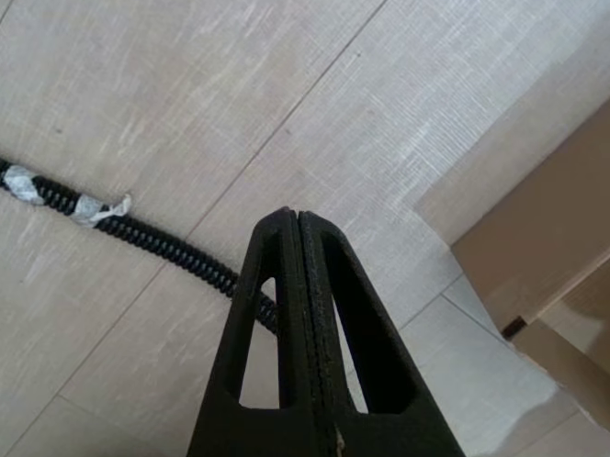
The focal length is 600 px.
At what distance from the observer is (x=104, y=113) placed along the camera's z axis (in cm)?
44.1

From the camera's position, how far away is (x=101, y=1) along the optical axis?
40.7cm

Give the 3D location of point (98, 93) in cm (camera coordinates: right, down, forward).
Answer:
(-15.4, -10.1, 43.4)

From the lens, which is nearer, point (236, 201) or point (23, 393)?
point (236, 201)

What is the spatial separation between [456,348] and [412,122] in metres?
0.213

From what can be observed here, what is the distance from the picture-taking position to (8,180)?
440 mm

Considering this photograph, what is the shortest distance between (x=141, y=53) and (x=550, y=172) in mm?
307

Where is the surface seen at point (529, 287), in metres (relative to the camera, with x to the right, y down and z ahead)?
(0.147, 0.040, 0.410)

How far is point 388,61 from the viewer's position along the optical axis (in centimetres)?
43.2

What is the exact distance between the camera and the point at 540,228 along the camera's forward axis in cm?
43.1

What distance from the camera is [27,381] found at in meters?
0.548

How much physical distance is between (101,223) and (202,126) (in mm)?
112

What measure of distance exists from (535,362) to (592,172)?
0.436ft

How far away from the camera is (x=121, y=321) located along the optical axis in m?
0.521

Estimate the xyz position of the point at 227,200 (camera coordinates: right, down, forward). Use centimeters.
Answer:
(-6.3, -2.2, 47.4)

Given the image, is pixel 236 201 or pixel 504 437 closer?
pixel 236 201

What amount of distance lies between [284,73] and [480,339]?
0.951 feet

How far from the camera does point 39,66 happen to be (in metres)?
0.424

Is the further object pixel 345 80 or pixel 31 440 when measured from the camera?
pixel 31 440

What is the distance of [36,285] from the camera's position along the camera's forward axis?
50.3 centimetres

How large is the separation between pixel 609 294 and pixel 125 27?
438mm
